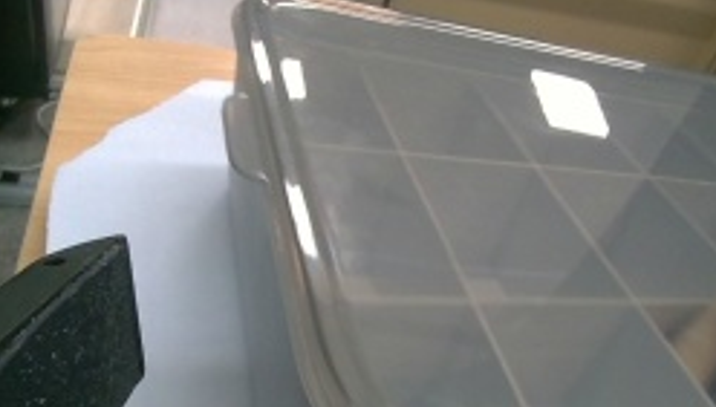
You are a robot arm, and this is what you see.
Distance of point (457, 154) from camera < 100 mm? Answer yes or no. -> no
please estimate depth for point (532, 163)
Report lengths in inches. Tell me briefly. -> In this image, the depth of point (532, 163) is roughly 10.5 in.
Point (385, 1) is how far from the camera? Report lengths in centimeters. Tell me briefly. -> Along the camera's viewing axis, point (385, 1) is 155.7 cm out.
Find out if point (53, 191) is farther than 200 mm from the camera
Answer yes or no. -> yes
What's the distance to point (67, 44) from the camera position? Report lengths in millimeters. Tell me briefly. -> From the viewpoint of this photo, point (67, 44) is 1764 mm away.
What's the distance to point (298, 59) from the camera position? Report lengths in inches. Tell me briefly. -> From where the picture was taken, point (298, 59) is about 10.8 in away.
